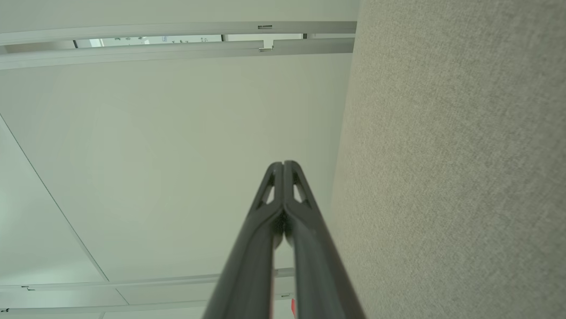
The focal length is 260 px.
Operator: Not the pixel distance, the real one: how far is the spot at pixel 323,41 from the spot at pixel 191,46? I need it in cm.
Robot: 33.9 cm.
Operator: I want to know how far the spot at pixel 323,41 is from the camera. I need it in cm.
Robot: 67.4 cm.
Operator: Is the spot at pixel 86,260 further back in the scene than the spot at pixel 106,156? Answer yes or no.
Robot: Yes.
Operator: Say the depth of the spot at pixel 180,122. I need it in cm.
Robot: 75.9 cm.
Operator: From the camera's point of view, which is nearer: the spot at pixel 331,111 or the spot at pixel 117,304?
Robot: The spot at pixel 331,111.
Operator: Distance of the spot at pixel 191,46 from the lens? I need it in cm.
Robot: 64.4 cm.
